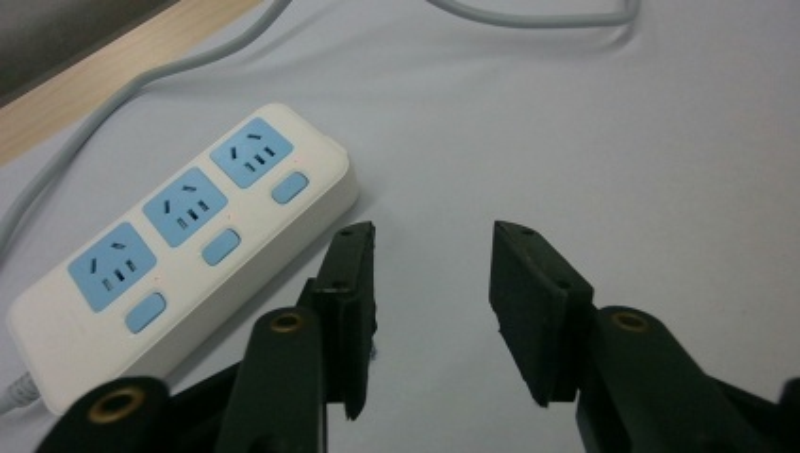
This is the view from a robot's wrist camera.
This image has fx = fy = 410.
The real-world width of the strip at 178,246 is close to 7.5 cm.
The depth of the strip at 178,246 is 19.2 cm.
